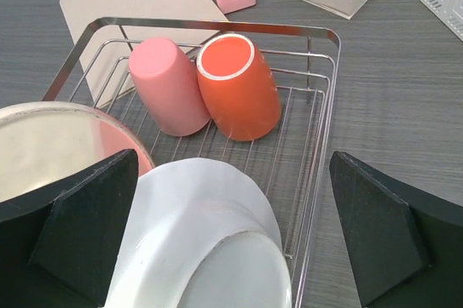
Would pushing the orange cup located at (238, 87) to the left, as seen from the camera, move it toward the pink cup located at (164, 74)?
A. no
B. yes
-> B
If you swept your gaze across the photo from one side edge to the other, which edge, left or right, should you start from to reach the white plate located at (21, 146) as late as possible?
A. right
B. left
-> A
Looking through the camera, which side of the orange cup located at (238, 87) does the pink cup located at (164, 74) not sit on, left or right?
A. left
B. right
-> B
